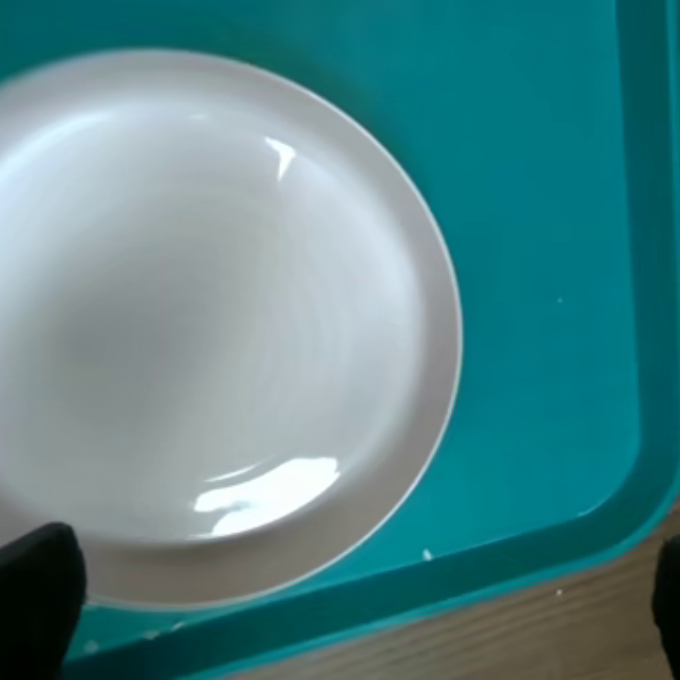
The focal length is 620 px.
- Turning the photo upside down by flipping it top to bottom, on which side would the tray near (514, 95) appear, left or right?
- Right.
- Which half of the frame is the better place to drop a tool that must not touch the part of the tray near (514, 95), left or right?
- Left.
